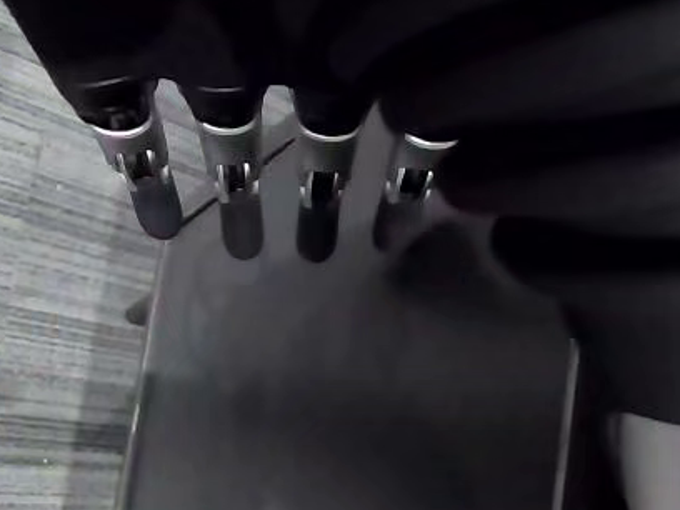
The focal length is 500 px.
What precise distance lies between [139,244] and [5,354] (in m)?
0.189

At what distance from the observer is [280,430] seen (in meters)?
0.209

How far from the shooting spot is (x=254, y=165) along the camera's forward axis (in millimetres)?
146

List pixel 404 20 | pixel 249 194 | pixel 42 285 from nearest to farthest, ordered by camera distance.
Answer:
pixel 404 20 < pixel 249 194 < pixel 42 285

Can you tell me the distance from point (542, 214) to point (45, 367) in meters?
0.610

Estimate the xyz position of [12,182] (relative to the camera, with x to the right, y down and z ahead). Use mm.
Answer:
(-357, -77, 560)

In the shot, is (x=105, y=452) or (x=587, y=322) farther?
(x=105, y=452)

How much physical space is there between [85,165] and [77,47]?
0.593 metres

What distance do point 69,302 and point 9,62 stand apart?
0.266 m

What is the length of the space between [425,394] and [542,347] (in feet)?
0.133

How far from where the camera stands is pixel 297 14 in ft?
0.211

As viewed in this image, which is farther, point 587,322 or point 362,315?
point 362,315

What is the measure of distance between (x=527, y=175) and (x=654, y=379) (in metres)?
0.033

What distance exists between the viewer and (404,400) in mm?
154

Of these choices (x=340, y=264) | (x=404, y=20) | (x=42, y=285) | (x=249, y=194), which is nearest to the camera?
(x=404, y=20)

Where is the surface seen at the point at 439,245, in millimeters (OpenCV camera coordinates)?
(30, -2, 155)

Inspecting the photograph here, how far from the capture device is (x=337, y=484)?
0.169 meters

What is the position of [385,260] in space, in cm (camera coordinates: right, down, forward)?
(1.6, 0.2, 17.9)

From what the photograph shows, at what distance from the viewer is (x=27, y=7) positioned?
0.070 m

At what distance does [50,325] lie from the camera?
55.5 centimetres

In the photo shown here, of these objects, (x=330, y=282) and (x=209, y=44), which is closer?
(x=209, y=44)

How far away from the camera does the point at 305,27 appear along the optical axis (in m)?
0.066

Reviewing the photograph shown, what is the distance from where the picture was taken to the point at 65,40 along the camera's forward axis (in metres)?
0.074
